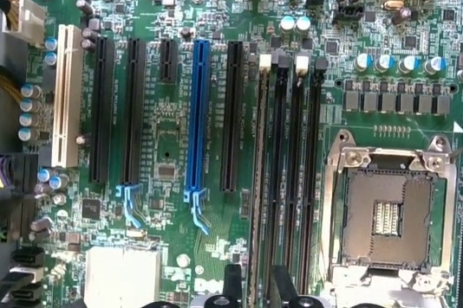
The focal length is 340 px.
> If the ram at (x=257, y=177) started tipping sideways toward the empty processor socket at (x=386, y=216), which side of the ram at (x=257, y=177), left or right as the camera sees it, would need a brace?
right
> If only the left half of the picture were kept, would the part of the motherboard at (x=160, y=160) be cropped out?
no
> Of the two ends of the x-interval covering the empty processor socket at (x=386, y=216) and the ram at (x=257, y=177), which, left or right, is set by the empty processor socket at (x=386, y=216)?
right
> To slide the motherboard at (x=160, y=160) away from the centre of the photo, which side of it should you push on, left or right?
right
